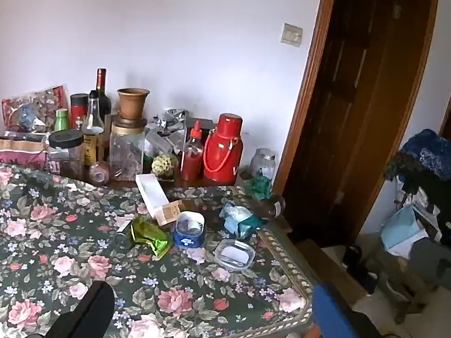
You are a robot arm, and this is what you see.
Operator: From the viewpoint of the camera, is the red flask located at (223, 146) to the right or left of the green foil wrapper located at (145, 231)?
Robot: Right
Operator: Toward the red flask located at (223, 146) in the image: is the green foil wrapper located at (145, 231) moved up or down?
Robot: Up
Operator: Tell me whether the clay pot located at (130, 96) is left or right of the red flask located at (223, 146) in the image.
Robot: Left
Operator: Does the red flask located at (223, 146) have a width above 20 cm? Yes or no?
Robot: No
